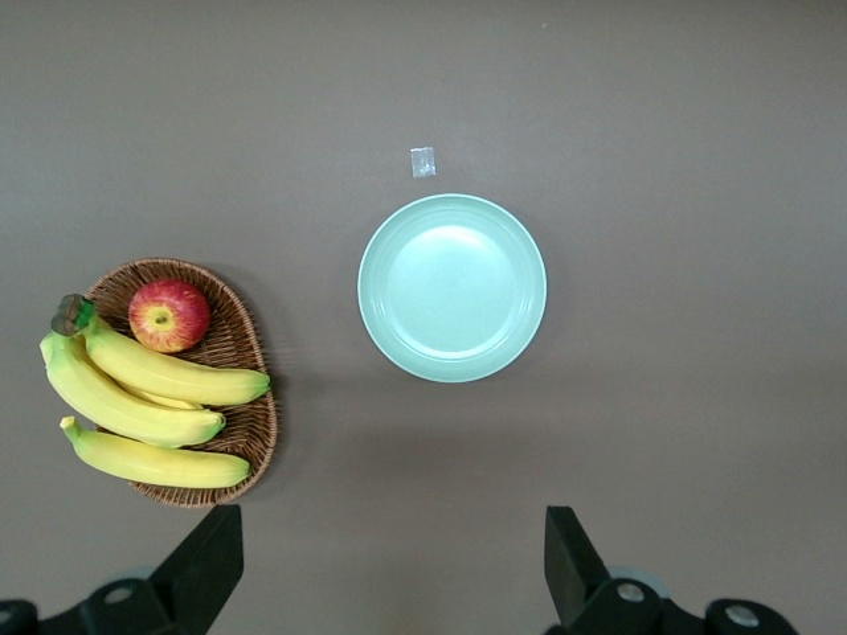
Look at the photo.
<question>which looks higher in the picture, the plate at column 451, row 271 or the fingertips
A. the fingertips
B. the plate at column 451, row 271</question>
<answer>B.</answer>
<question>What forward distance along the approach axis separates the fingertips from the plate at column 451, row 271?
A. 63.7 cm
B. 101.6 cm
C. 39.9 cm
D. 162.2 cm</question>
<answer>C.</answer>
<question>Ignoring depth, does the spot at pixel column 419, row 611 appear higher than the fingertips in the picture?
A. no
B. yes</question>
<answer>A.</answer>
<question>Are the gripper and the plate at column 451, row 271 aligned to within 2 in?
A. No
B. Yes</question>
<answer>A.</answer>
